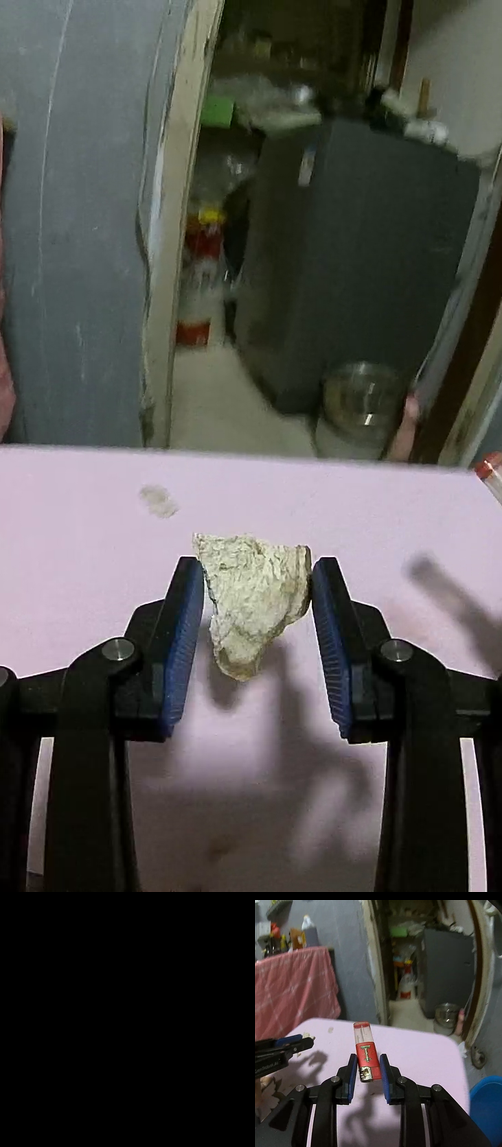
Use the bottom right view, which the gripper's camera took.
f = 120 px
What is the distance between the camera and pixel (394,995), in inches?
59.6

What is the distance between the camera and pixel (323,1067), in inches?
7.3

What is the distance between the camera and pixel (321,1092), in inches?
2.2

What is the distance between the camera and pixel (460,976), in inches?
31.0

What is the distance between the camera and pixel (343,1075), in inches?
3.2

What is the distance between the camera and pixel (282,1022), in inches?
11.8

